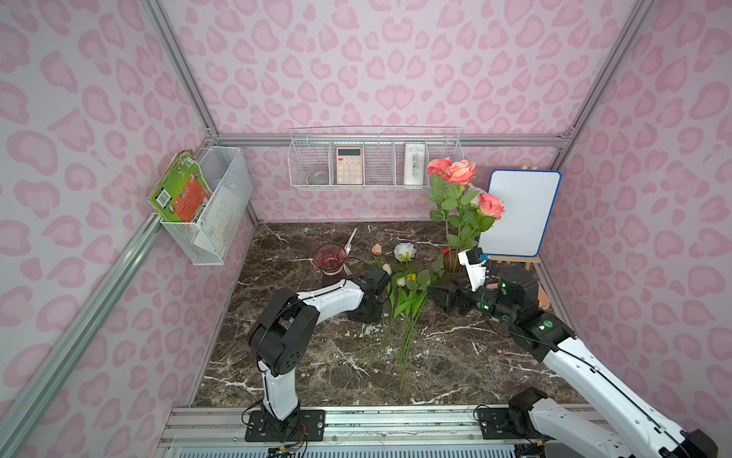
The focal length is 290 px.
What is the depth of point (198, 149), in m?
0.89
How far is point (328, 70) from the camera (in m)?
0.84
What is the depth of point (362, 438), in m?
0.73
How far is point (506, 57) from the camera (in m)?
0.81
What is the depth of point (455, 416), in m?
0.77
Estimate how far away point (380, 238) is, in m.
1.17
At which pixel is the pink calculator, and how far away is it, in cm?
(349, 160), 95.5 cm
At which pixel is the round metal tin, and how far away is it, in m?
(318, 178), 0.950 m
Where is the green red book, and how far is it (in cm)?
(180, 192), 72.7 cm
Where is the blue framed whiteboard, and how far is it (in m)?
(528, 197), 0.903 m
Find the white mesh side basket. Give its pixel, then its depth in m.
(208, 241), 0.735 m
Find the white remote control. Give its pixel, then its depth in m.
(414, 158), 0.938 m
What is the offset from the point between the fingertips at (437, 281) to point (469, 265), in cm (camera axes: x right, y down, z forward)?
5.2, -4.7, -8.7
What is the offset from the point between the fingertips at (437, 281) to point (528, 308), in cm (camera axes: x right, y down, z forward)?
13.9, 2.9, -17.0
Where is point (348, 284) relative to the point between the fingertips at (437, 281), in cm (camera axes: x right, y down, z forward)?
-22.2, -0.1, -5.8
